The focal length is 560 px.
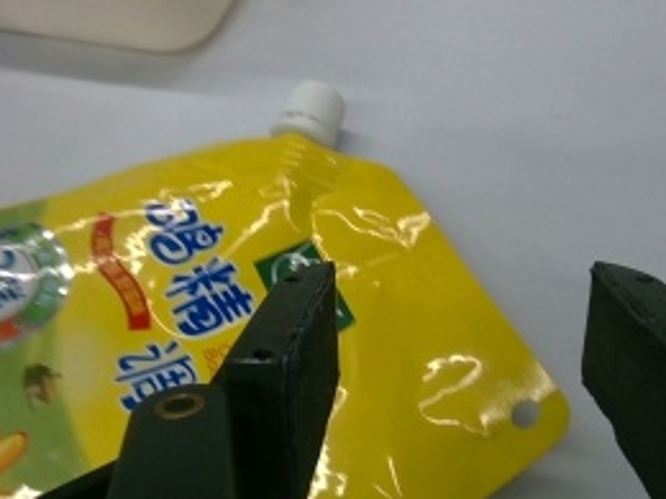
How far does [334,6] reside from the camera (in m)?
0.248

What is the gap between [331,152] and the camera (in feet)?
0.609

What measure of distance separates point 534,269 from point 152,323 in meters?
0.113

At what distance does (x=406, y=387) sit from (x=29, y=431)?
9.4 cm

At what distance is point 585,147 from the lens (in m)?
0.185

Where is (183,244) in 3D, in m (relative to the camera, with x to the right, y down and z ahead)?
(-0.044, -0.001, 0.177)

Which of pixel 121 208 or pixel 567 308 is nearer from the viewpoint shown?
pixel 567 308

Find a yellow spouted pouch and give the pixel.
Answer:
(193,333)

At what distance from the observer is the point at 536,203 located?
176 millimetres

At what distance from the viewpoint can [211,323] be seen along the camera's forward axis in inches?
6.47

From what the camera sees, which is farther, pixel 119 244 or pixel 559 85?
pixel 559 85

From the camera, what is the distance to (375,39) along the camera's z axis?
232 millimetres

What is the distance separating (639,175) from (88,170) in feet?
0.639

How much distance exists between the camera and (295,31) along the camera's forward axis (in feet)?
0.793

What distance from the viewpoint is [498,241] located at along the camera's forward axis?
171 millimetres

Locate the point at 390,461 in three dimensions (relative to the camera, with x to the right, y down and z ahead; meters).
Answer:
(0.014, 0.051, 0.132)

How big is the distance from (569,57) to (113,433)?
0.201m

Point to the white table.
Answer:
(590,103)

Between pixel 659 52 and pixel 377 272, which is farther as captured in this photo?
pixel 659 52
